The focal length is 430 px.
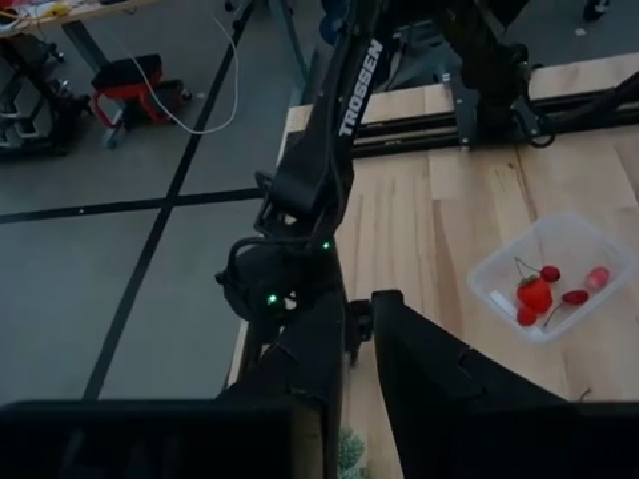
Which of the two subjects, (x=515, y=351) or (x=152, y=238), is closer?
(x=515, y=351)

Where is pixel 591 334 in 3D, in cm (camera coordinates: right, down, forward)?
(32.7, 11.5, 51.4)

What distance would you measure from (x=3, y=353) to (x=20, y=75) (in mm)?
1802

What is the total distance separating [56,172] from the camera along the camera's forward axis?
2.717 m

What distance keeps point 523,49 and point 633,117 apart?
0.219 metres

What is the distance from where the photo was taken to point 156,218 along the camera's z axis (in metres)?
2.198

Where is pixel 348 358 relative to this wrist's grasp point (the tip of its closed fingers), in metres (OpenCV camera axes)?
(0.028, 0.138, 0.460)

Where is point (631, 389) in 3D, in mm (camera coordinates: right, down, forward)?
(344, 165, 469)

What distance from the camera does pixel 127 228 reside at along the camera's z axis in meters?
2.211

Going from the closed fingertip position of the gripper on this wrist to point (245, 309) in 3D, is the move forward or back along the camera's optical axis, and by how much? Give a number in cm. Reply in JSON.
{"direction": "forward", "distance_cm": 33.8}

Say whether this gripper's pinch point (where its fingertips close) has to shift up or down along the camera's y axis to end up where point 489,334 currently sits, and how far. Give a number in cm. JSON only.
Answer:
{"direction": "down", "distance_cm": 10.1}

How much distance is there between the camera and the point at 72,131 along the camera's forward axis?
2973mm

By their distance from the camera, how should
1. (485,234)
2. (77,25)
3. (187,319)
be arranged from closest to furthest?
1. (485,234)
2. (187,319)
3. (77,25)

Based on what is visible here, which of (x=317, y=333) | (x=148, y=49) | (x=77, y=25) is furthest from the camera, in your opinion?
(x=148, y=49)

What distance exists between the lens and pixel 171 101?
283.5cm

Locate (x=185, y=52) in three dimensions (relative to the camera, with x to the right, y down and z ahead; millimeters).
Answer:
(-1024, -1428, 3286)

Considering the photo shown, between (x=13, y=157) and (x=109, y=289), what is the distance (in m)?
1.728

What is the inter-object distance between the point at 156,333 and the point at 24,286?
2.923 ft

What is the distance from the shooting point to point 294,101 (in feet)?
8.229

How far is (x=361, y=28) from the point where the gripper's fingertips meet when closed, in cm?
36.2

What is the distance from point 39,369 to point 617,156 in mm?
2080

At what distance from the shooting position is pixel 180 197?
7.360 ft

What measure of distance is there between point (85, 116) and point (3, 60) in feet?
1.896

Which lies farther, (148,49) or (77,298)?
(148,49)

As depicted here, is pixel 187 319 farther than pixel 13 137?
No

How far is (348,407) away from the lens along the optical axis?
21.04 inches

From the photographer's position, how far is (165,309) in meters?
1.811
